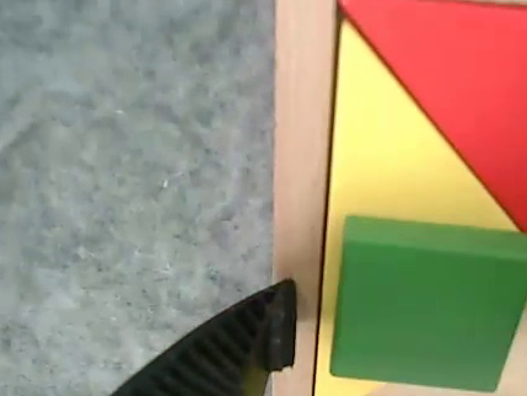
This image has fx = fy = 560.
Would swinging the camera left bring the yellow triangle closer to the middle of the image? no
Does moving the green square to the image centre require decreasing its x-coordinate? yes
